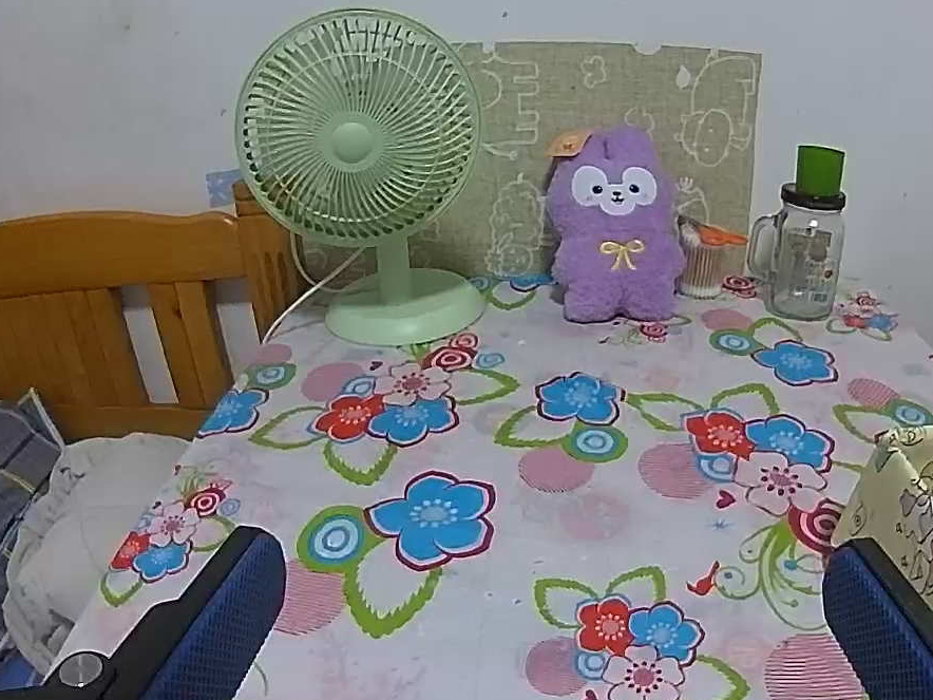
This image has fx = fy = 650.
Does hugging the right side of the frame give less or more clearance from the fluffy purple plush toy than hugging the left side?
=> less
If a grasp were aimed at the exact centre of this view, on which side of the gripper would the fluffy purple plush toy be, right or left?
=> right
